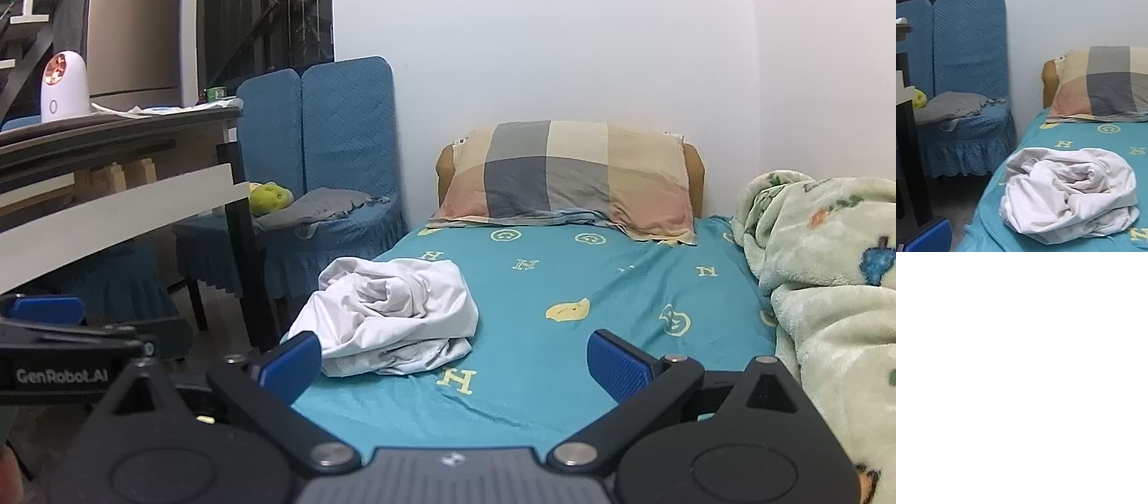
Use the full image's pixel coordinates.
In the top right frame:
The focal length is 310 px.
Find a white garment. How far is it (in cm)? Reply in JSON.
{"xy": [1069, 193], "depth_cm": 47.8}
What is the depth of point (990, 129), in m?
1.078
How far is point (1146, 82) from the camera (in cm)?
108.7
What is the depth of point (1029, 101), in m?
1.440
